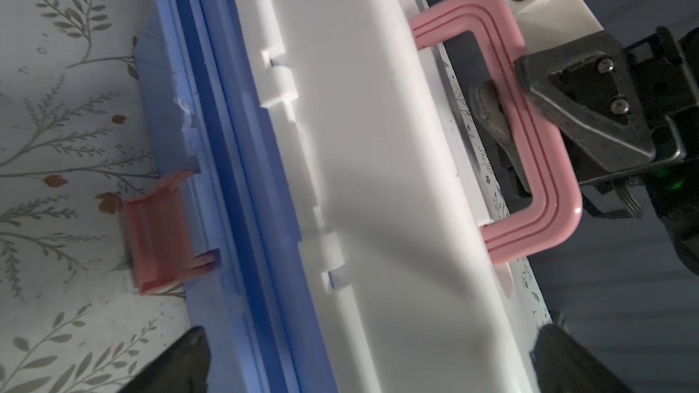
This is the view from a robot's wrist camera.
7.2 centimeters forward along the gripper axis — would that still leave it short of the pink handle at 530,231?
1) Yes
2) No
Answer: 2
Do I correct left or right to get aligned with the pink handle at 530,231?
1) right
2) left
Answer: 1
